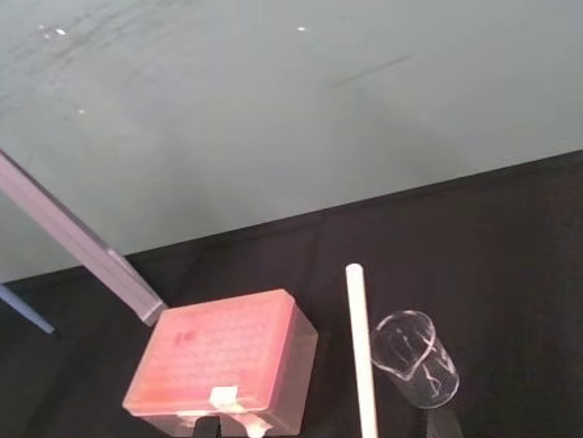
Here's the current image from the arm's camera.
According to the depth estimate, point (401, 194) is 443 mm from the camera.
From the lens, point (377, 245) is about 414 mm away.
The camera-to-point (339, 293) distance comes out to 400 mm.
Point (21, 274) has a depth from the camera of 1320 mm.
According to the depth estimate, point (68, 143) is 906 mm from the camera.
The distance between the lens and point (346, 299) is 392 mm.
